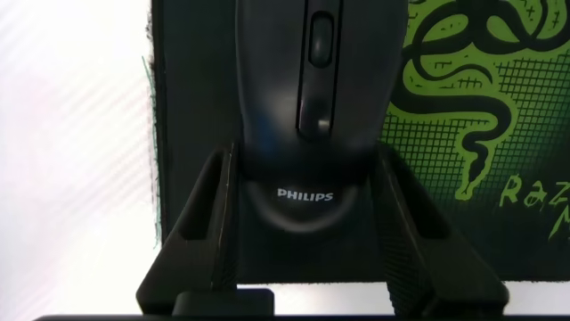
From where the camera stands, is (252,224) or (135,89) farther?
(252,224)

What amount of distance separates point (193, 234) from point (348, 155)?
0.189 feet

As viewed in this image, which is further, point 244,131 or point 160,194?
point 160,194

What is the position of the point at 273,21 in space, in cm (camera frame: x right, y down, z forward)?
(-0.2, -4.0, 8.3)

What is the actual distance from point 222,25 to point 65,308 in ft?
0.556

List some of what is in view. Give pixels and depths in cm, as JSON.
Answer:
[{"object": "small glossy black cordless mouse", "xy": [312, 98], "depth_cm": 9.1}]

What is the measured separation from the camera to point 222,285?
0.073m

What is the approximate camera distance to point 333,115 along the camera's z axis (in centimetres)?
9.4

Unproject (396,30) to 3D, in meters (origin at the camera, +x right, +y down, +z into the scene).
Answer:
(0.035, -0.039, 0.086)

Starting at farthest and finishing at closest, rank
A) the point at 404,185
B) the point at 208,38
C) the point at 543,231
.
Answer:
the point at 543,231
the point at 208,38
the point at 404,185

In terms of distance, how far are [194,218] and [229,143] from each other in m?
0.039

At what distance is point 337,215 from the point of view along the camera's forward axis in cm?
11.8

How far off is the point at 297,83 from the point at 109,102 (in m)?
0.089

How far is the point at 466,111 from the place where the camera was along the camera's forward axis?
5.60 inches

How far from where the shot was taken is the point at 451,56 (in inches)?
5.24

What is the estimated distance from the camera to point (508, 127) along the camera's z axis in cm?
14.7

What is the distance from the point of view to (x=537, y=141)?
0.151 metres

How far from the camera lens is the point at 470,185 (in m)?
0.155
